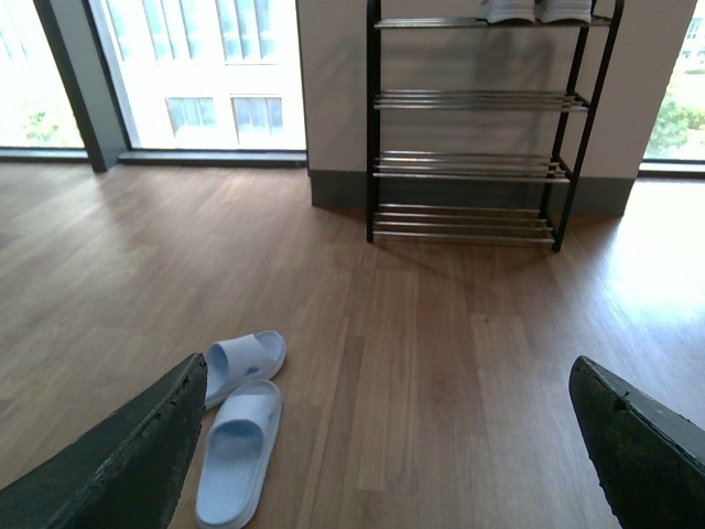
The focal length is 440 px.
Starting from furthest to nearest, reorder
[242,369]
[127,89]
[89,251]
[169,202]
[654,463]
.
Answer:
[127,89], [169,202], [89,251], [242,369], [654,463]

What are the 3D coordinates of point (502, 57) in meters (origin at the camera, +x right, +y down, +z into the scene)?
(0.370, -0.521, 1.074)

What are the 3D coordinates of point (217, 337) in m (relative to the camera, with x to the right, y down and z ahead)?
(-0.268, 0.136, 0.872)

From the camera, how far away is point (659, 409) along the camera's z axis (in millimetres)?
79

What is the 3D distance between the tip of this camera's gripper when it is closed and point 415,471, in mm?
597

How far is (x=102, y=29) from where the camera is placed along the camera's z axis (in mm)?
1561

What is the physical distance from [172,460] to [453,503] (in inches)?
23.70

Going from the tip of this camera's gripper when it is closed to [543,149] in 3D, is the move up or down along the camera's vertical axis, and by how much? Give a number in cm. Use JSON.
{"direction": "up", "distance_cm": 35.7}

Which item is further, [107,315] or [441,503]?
[107,315]

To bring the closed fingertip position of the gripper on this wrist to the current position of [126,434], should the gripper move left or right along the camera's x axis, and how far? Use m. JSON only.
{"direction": "left", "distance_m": 0.045}

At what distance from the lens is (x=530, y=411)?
27.77 inches

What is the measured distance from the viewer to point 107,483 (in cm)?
6.4

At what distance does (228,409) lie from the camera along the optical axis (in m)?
0.68

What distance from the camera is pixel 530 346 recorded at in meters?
0.84

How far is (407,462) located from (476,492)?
0.10 meters

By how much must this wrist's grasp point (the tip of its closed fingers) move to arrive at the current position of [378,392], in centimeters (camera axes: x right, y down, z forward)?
(3.6, 18.7, 64.6)

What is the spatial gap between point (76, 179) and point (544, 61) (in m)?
1.57

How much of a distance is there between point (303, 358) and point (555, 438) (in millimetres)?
439

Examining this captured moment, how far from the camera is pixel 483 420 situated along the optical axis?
694 millimetres

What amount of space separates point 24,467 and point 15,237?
2.722 ft

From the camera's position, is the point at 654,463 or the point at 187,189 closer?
the point at 654,463

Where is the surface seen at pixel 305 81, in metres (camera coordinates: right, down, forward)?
(-0.124, -0.500, 1.159)

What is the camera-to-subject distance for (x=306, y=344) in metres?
0.85

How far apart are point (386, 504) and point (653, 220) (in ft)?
3.82

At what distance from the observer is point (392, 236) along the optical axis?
3.959ft

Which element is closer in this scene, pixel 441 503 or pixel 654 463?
pixel 654 463

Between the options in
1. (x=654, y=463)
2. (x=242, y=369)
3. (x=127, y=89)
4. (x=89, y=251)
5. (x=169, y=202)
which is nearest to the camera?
(x=654, y=463)
